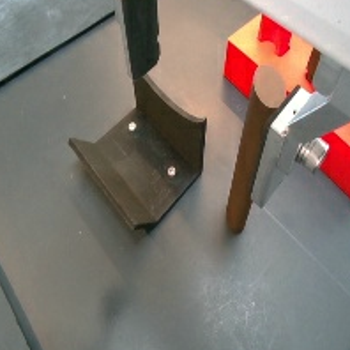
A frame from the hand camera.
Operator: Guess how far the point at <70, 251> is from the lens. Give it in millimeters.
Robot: approx. 304 mm
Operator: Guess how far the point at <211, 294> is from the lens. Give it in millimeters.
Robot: approx. 282 mm
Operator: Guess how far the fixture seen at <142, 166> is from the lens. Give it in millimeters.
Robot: approx. 342 mm
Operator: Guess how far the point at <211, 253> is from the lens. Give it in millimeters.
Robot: approx. 300 mm
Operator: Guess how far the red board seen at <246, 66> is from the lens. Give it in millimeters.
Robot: approx. 373 mm
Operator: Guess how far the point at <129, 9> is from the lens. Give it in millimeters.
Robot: approx. 139 mm
